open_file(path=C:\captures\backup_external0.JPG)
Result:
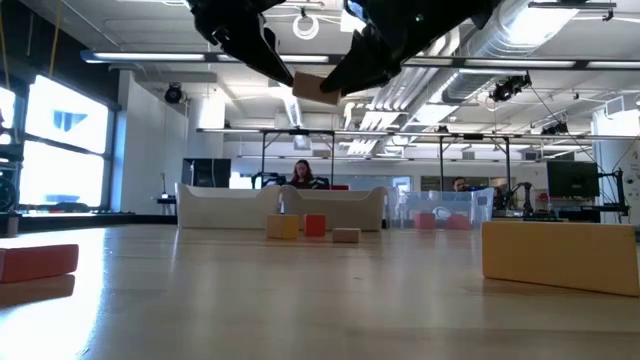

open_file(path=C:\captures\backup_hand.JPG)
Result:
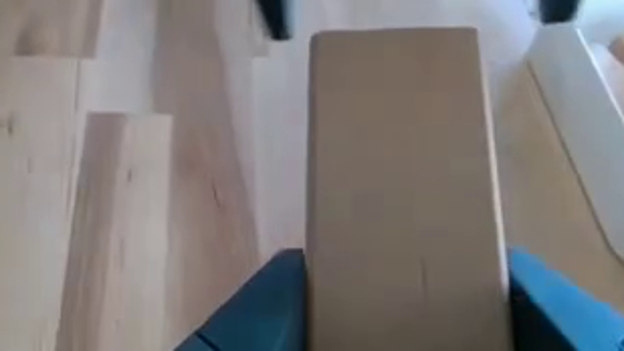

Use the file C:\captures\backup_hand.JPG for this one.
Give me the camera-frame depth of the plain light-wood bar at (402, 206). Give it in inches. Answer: 4 inches
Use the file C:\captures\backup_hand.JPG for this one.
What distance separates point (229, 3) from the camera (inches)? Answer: 17 inches
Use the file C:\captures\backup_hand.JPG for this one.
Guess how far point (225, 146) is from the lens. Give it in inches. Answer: 14 inches
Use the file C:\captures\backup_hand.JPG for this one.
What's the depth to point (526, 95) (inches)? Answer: 16 inches
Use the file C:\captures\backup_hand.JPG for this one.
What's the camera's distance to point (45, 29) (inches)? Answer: 15 inches
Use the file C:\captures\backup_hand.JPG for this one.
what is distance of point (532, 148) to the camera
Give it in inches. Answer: 15 inches
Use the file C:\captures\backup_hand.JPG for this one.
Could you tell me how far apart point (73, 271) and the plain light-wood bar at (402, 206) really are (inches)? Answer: 9 inches
